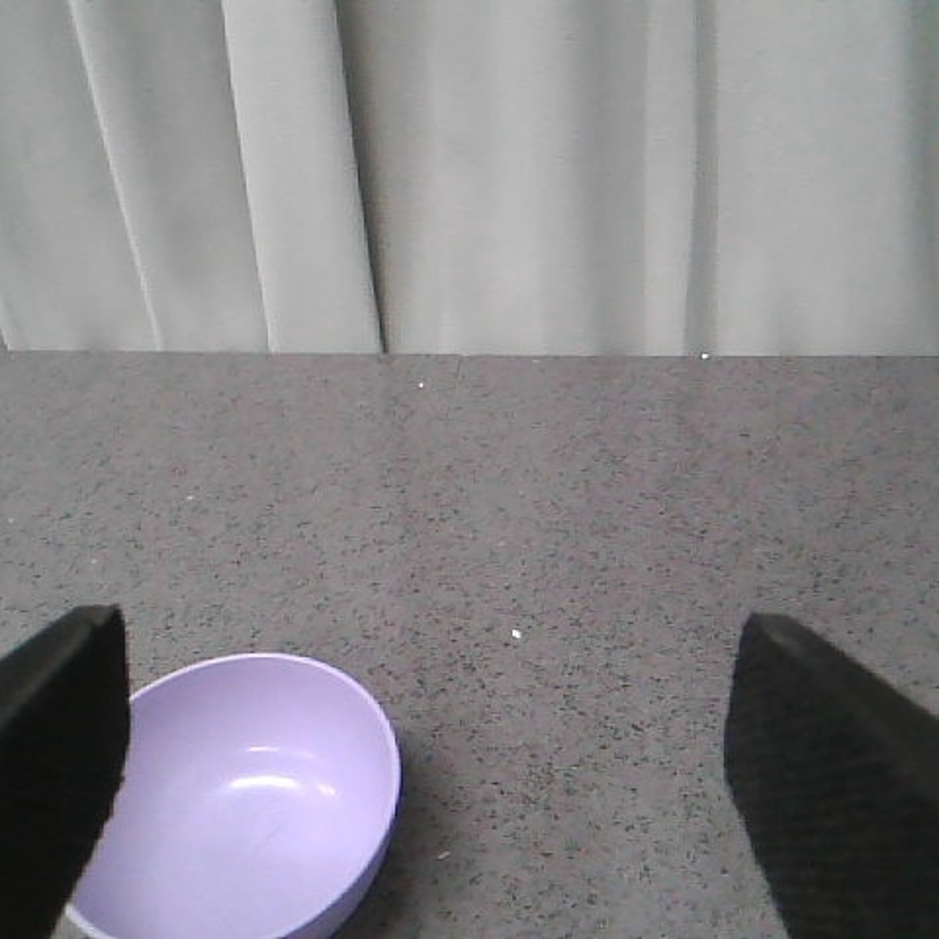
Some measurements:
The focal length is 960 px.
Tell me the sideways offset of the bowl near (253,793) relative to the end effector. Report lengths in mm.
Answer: Roughly 74mm to the left for the bowl near (253,793).
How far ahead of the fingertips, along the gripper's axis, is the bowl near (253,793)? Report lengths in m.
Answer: Approximately 0.23m.
